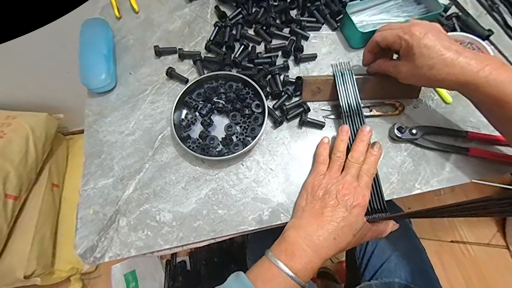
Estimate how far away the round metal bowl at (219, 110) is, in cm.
33.6
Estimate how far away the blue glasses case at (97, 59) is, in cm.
38.0
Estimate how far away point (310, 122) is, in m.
0.327
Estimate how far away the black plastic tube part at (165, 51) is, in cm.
39.0
